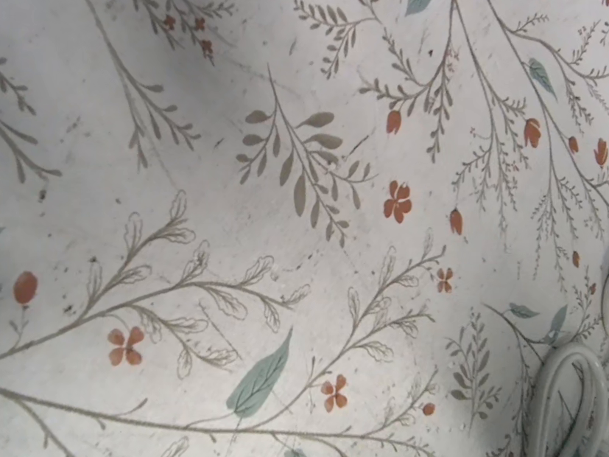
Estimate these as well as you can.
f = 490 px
Estimate how far from the lens the spot at x=170, y=333 is. Measure in inches. 6.1
What's the camera's distance to the spot at x=409, y=25 (inches)? 8.6
Please tell me whether the spot at x=0, y=264 or the spot at x=509, y=365 is farther from the camera. spot at x=509, y=365
How far apart, point to point, are the spot at x=409, y=25 and the spot at x=481, y=40 (inches)? 2.0
How much further away from here is the spot at x=548, y=341 than the spot at x=481, y=40 (inches)? 1.5
I'd like the distance from the camera to the spot at x=477, y=236. Measure in inches. 9.8
